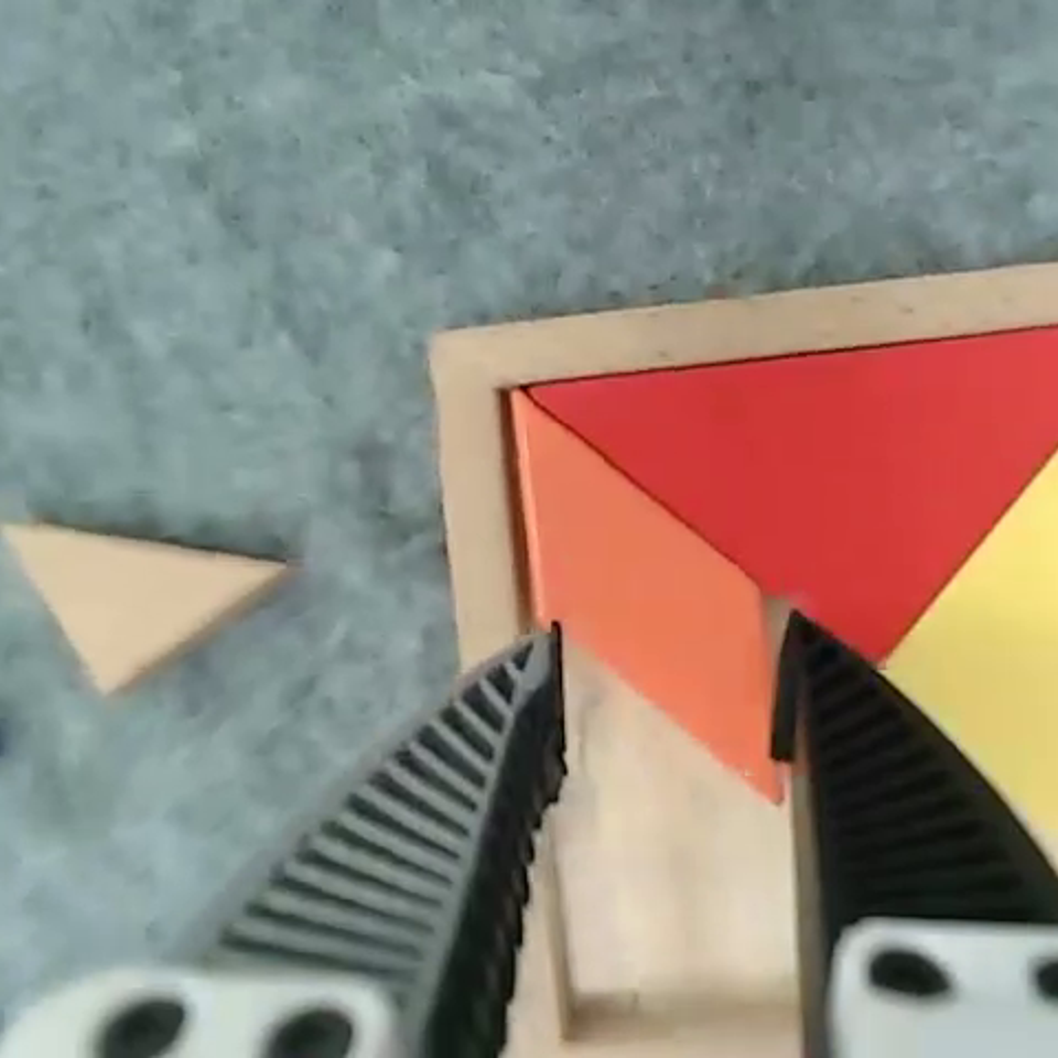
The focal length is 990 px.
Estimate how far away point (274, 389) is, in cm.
16.8
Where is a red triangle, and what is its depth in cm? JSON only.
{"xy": [847, 474], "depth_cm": 15.5}
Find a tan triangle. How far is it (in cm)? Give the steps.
Pixel: (133, 605)
Edge pixels: (122, 689), (146, 543)
Size in the image = sqrt((146 - 122)^2 + (689 - 543)^2) = 148 px
Actual size: about 2.3 cm
Depth = focal length * actual size / size in the image = 990 * 2.3 / 148 = 15.4 cm
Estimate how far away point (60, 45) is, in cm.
17.2
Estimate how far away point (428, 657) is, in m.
0.166
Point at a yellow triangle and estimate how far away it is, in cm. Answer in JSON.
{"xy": [1050, 660], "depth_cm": 15.5}
